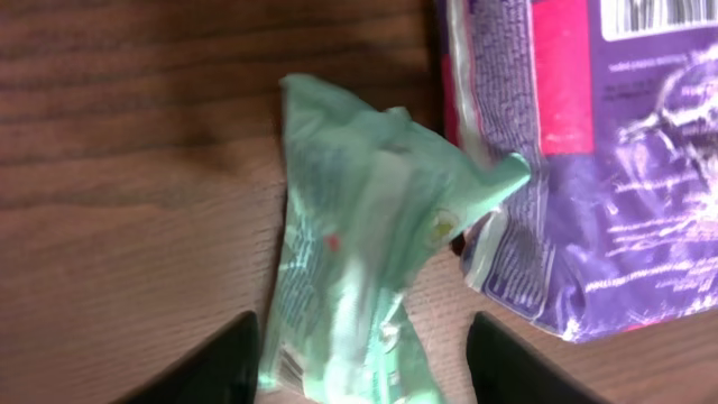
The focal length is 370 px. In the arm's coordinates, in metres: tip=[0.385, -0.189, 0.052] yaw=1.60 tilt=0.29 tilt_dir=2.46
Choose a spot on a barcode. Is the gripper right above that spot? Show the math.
Barcode: at (634, 18)
Going straight down, the gripper lands at: (331, 249)
Offset right in the image ≈ 0.067 m
Offset up in the image ≈ 0.078 m
Image right, in the arm's axes = (cos(yaw), sin(yaw)) = (cos(1.60), sin(1.60)) = (-0.029, 1.000)
Image up, in the arm's axes = (-sin(yaw), cos(yaw)) = (-1.000, -0.029)
Move = offset right · image right + offset up · image up = 0.067 · (-0.029, 1.000) + 0.078 · (-1.000, -0.029) = (-0.080, 0.065) m
Goal = tip + move = (0.385, -0.189) + (-0.080, 0.065) = (0.305, -0.124) m
Distance to move = √((-0.080)² + 0.065²) = 0.103 m
Lined up (within 0.02 m)? 0.103 ≥ 0.02, so no
